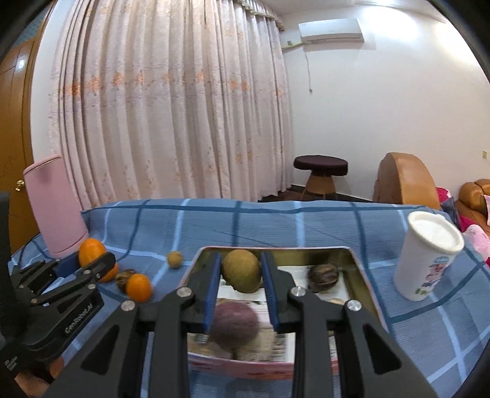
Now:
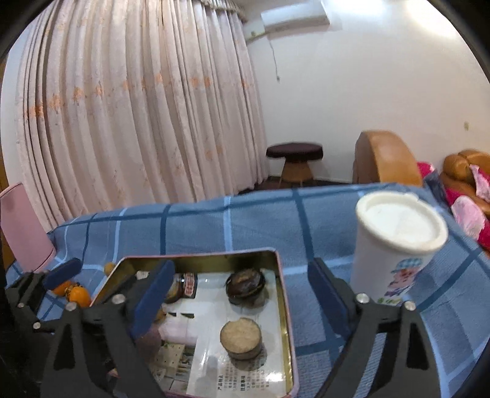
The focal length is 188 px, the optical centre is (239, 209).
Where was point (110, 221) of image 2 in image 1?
[170, 209]
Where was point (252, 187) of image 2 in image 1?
[275, 194]
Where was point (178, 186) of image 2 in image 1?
[207, 185]
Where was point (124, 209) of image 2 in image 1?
[186, 200]
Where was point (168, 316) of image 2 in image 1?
[253, 304]
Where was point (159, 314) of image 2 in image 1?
[244, 303]
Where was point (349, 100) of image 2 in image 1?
[377, 119]
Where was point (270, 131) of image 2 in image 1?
[298, 142]
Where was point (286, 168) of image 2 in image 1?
[311, 180]
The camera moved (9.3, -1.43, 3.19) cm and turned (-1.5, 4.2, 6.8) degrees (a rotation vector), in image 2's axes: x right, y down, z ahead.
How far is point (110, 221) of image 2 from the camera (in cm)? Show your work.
Same point in image 1: (170, 209)
Lens distortion: too large to triangulate
Estimated depth ~ 30.4 cm
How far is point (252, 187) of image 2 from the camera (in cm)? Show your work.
Same point in image 1: (275, 194)
Lens distortion: small
Without the rotation = (275, 194) rotated by (1.5, -4.2, -6.8) degrees = (259, 186)
Shift in x = 259 - 252 = 7 px, too small to triangulate
Estimated depth ~ 231.1 cm
